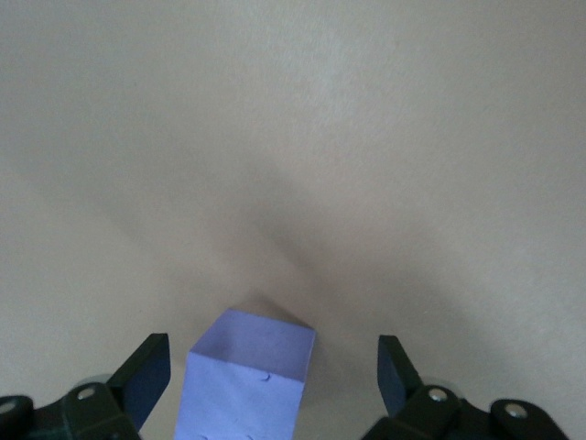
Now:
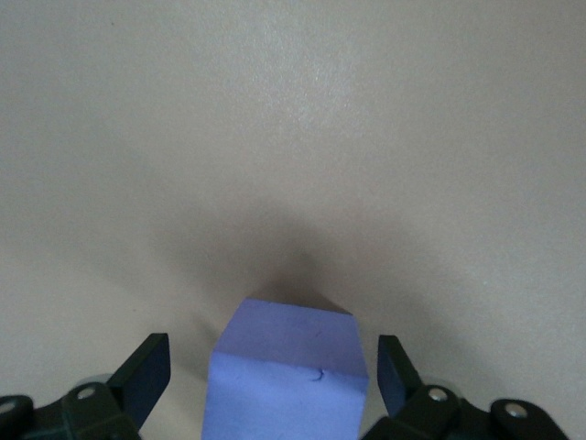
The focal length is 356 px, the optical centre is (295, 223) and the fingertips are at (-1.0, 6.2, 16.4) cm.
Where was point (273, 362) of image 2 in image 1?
[233, 364]
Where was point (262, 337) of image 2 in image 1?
[230, 343]
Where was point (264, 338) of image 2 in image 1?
[232, 344]
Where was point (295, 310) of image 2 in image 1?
[266, 322]
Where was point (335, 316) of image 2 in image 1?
[297, 330]
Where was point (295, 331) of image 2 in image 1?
[259, 339]
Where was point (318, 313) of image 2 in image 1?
[284, 326]
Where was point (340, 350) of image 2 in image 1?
[289, 357]
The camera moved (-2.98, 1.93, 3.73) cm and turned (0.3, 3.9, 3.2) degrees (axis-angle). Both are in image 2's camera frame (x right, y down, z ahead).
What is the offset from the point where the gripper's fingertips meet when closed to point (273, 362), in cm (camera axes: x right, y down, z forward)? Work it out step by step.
In image 1: (233, 364)
Lens distortion: small
Without the rotation = (233, 364) rotated by (-0.3, -3.9, -3.2) degrees = (216, 372)
Shift in x = 216 − 273 = -57 px
Pixels from centre = 216 − 295 = -79 px
Depth = (focal length × move right − pixels from centre × move ahead) ÷ shift = (356 × (-2.98) − (-79) × 3.73) ÷ (-57) = (-1060.88 − (-294.67)) ÷ (-57) = -766.21 ÷ (-57) = 13.4 cm
Right of the camera = (x − centre x) × depth ÷ focal length = (273 − 295) × 13.4 ÷ 356 = -0.8 cm
Down from the camera = (y − centre y) × depth ÷ focal length = (362 − 223) × 13.4 ÷ 356 = 5.2 cm
From the fingertips = (right, down, depth) − fingertips = (-0.8, 5.2, 13.4) − (-1.0, 6.2, 16.4) = (0.2, -1.0, -3.0) cm
Between the fingers? maybe
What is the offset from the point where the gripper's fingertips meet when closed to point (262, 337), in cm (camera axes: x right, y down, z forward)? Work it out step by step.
In image 1: (230, 343)
Lens distortion: small
Without the rotation = (230, 343) rotated by (-0.3, -3.9, -3.2) degrees = (211, 351)
Shift in x = 211 − 262 = -51 px
Pixels from centre = 211 − 295 = -84 px
Depth = (focal length × move right − pixels from centre × move ahead) ÷ shift = (356 × (-2.98) − (-84) × 3.73) ÷ (-51) = (-1060.88 − (-313.32)) ÷ (-51) = -747.56 ÷ (-51) = 14.7 cm
Right of the camera = (x − centre x) × depth ÷ focal length = (262 − 295) × 14.7 ÷ 356 = -1.4 cm
Down from the camera = (y − centre y) × depth ÷ focal length = (337 − 223) × 14.7 ÷ 356 = 4.7 cm
From the fingertips = (right, down, depth) − fingertips = (-1.4, 4.7, 14.7) − (-1.0, 6.2, 16.4) = (-0.4, -1.5, -1.7) cm
Between the fingers? maybe
